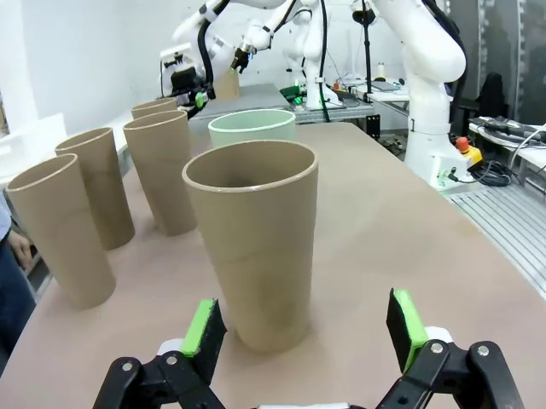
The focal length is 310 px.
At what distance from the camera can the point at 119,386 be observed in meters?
0.07

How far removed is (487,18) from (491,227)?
10.194 ft

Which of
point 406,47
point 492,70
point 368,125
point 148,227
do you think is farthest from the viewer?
point 492,70

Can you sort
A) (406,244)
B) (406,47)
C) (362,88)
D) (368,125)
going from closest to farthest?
(406,244) → (406,47) → (368,125) → (362,88)

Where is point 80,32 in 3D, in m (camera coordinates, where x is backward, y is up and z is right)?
(-1.758, 1.352, -1.470)

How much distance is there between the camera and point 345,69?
2.72m

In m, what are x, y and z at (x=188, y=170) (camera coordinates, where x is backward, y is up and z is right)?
(-0.198, 0.026, -0.056)

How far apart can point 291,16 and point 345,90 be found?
0.80 metres

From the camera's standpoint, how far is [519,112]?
222.5 cm

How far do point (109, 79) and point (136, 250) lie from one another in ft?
8.44

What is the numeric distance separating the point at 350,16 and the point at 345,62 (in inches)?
18.79

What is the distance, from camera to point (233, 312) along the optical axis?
235 mm

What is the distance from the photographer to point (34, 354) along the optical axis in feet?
0.79

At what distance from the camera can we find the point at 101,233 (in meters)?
0.39

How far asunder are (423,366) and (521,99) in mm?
3338

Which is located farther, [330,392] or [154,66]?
[154,66]

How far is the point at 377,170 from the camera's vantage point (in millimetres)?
561

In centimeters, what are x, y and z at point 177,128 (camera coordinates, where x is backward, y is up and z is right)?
(-36.5, 10.2, -11.9)

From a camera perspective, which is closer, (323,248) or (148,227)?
(323,248)

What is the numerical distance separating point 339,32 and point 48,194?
117.57 inches

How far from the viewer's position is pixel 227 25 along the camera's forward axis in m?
2.75

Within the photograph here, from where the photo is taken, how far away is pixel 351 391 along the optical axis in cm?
20.8

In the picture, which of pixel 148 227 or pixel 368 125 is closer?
pixel 148 227
